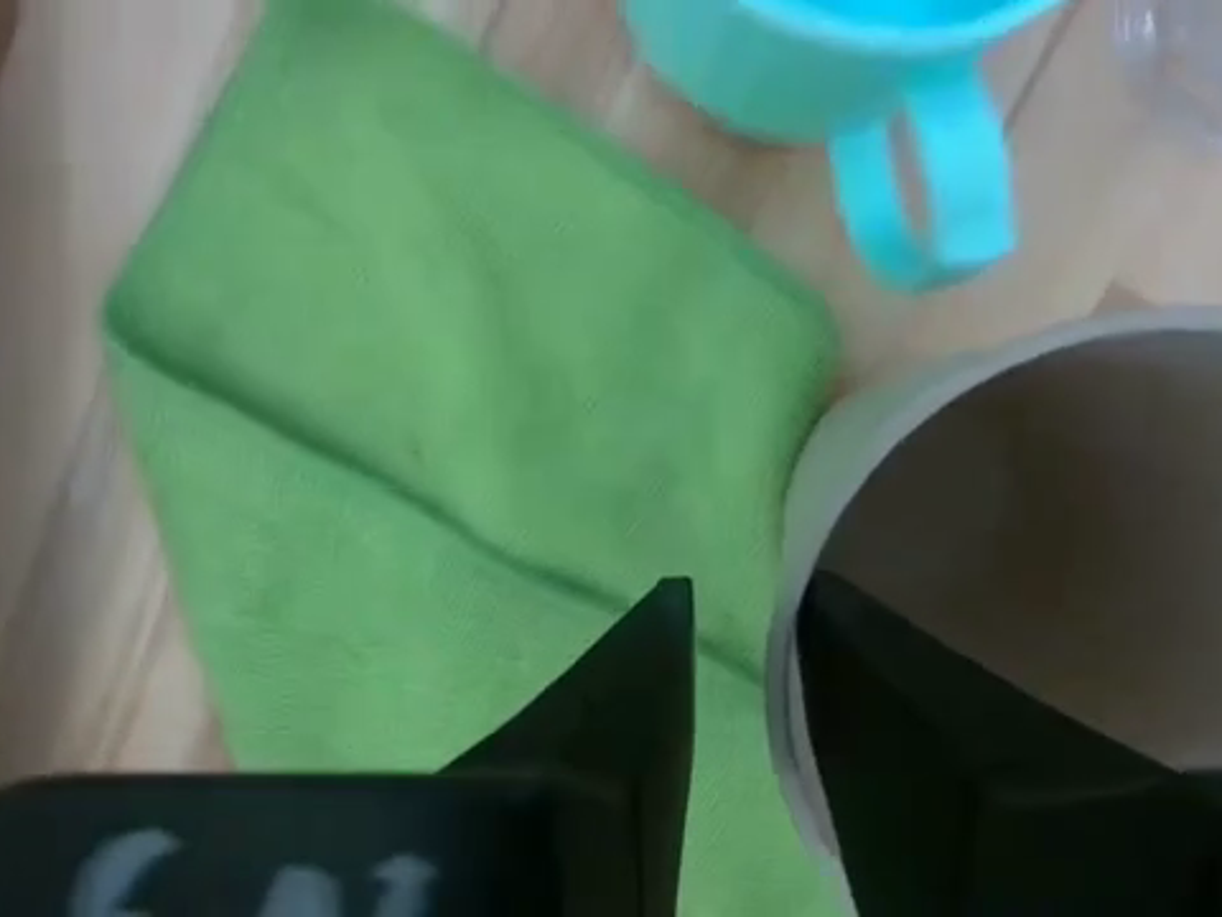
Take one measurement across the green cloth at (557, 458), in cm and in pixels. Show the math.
True span ≈ 16.0 cm
Edges: (138, 458), (793, 458)
Span in the image = 793 - 138 = 655 px
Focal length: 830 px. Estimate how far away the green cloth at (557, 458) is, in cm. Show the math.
Distance = focal length * true span / span in the image = 830 * 16.0 / 655 = 20.3 cm
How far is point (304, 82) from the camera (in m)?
0.188
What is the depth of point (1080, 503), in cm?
18.1
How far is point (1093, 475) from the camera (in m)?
0.176
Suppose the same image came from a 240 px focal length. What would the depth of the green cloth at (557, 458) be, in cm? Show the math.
Distance = focal length * true span / span in the image = 240 * 16.0 / 655 = 5.9 cm
